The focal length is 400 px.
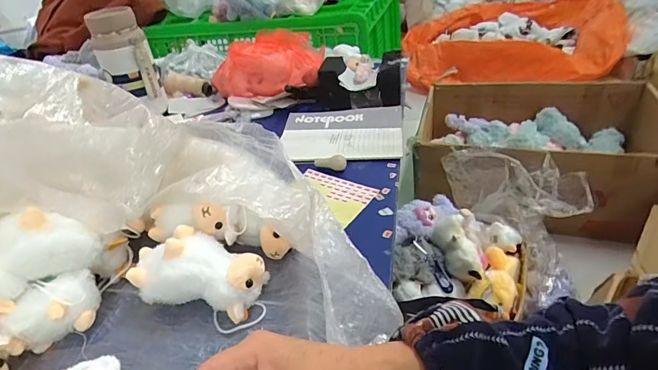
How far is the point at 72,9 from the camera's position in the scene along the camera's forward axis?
105.8 cm

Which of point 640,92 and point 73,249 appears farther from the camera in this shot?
point 640,92

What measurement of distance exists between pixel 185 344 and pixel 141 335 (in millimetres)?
47

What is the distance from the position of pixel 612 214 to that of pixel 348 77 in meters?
0.772

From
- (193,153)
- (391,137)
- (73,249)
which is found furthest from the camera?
(391,137)

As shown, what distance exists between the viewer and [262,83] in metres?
0.793

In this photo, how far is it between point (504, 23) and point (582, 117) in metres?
1.134

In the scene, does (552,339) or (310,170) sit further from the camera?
(310,170)

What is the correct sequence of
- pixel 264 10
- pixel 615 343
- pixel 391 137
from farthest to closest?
pixel 264 10
pixel 391 137
pixel 615 343

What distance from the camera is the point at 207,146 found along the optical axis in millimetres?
450

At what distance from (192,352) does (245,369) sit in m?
0.123

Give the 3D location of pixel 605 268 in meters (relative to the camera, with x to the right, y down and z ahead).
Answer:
(0.676, 0.204, 0.980)

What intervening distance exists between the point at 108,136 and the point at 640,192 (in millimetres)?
1143

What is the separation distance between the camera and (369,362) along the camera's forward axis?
0.268 m

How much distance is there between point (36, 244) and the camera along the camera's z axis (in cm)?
34.5

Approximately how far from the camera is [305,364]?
256mm

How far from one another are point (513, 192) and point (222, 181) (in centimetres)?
53.4

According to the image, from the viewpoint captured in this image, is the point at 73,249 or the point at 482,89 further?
the point at 482,89

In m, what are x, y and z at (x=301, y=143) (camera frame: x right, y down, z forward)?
(-0.043, -0.066, 0.635)

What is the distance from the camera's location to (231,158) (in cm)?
43.6

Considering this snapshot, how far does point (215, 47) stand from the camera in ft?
3.523

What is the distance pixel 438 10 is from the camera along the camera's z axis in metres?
2.591

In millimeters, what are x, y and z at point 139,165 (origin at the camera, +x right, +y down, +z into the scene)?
(-203, -21, 429)
